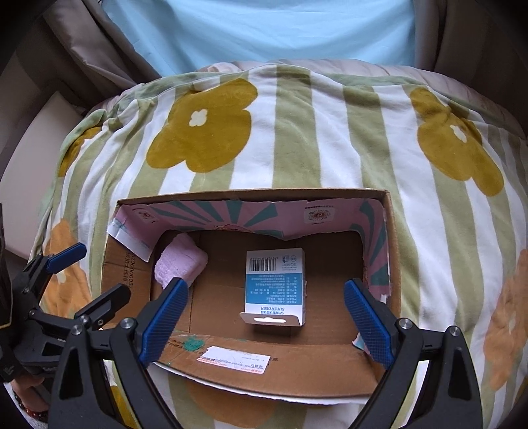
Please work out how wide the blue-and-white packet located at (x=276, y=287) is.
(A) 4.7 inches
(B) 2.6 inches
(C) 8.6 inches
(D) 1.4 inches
B
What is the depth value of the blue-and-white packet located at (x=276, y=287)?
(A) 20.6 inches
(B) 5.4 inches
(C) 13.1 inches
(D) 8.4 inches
D
